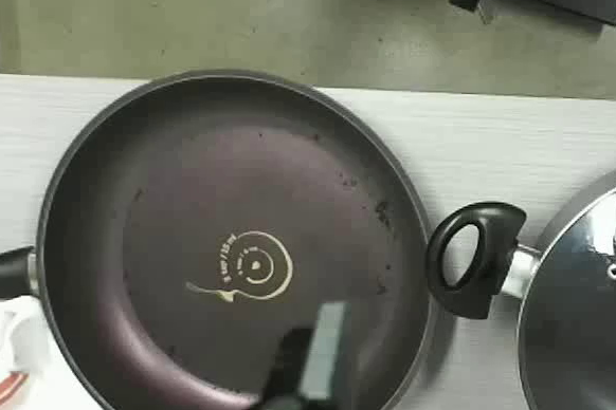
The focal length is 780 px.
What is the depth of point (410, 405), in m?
0.653
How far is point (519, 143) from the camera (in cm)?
59.6
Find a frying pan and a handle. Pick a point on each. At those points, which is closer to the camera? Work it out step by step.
Frying pan: pixel (233, 213), depth: about 63.0 cm
Handle: pixel (496, 219), depth: about 53.2 cm
Comparison: 53.2 < 63.0
Closer: handle
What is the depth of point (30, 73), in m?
1.525
